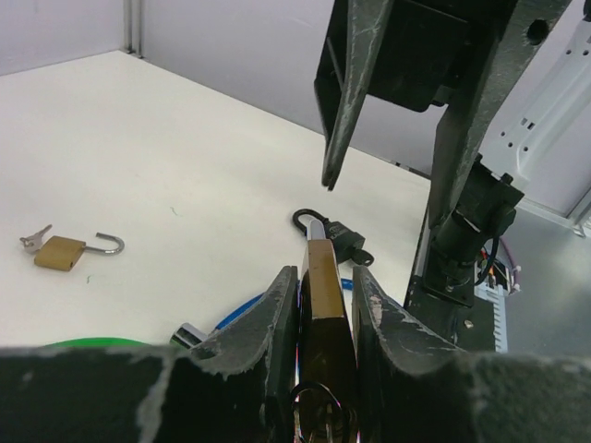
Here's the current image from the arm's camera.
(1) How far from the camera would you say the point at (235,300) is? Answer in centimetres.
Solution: around 42.6 cm
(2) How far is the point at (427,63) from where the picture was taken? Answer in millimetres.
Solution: around 185 mm
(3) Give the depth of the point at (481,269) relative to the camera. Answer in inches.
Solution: around 22.2 in
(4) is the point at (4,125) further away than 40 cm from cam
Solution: yes
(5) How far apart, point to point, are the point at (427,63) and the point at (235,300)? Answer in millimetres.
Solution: around 314 mm
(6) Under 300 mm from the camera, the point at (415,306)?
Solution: no
